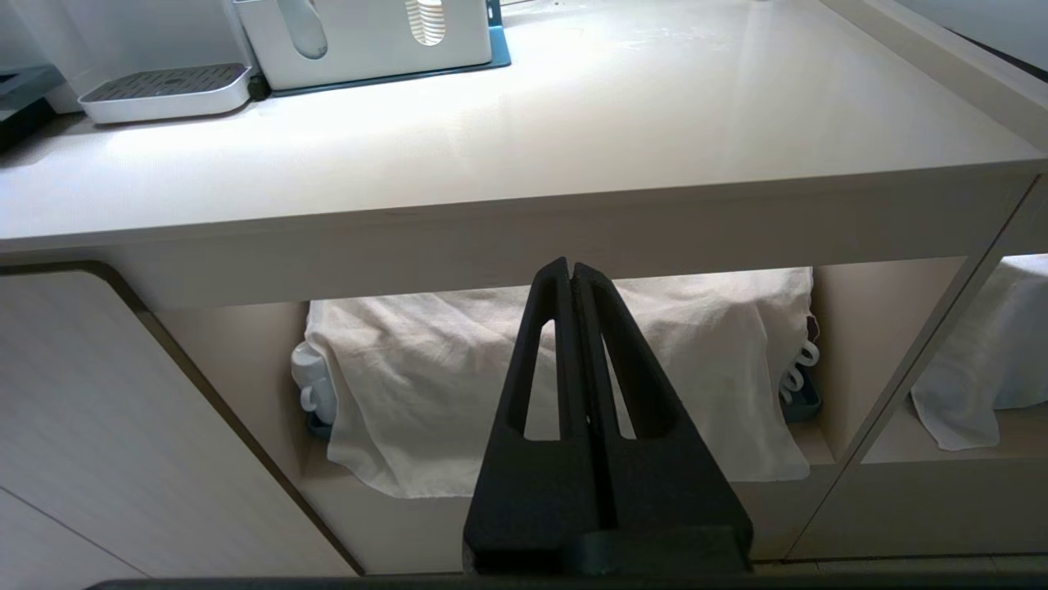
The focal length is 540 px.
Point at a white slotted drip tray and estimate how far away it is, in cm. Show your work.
Location: (164, 90)
Opposite edges: (80, 103), (247, 86)
Span in pixels = √((247 - 80)² + (103 - 86)²) = 168 px
Real span ≈ 18.6 cm
Distance from the camera = focal length × real span / span in pixels = 540 × 18.6 / 168 = 59.8 cm
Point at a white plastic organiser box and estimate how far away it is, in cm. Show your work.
Location: (369, 37)
Opposite edges: (253, 45), (491, 45)
Span in pixels = 491 - 253 = 238 px
Real span ≈ 27.8 cm
Distance from the camera = focal length × real span / span in pixels = 540 × 27.8 / 238 = 63.1 cm
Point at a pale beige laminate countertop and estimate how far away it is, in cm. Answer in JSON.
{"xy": [573, 123], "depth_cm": 52.9}
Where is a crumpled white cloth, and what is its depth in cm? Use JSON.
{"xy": [426, 360], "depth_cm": 78.2}
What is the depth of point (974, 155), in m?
0.428
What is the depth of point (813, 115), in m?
0.499
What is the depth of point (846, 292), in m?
0.717
